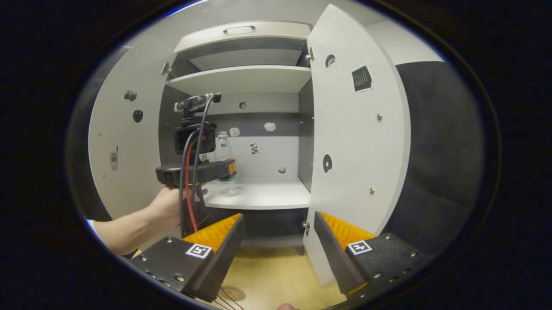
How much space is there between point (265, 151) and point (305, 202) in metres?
0.336

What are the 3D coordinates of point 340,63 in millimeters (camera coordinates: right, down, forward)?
(122, -205, 177)

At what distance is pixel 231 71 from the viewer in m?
0.330

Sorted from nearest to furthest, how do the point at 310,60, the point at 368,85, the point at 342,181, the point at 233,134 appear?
the point at 368,85
the point at 342,181
the point at 310,60
the point at 233,134

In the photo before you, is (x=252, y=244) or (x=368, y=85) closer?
(x=368, y=85)

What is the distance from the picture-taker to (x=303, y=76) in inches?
15.48

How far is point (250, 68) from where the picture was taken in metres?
0.328

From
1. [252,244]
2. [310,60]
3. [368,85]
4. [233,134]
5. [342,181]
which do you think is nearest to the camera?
[368,85]

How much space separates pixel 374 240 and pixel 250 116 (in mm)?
634

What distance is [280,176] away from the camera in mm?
656

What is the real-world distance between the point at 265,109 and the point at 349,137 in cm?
47.9

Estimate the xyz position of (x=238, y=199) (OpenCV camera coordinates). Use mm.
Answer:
(-114, 143, 397)

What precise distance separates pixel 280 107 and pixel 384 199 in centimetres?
58.9

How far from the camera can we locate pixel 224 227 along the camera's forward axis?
111mm

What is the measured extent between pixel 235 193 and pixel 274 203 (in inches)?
5.87

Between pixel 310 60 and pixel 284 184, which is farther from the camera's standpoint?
pixel 284 184

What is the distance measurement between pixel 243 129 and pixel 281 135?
17.9cm

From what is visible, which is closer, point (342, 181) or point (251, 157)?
point (342, 181)

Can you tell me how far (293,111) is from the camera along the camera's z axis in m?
0.606

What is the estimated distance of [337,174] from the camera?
0.811 ft

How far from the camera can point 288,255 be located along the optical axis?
1.544 ft

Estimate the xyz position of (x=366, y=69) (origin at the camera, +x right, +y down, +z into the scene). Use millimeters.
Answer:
(125, -140, 119)

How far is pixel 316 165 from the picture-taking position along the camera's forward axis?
35.2 cm
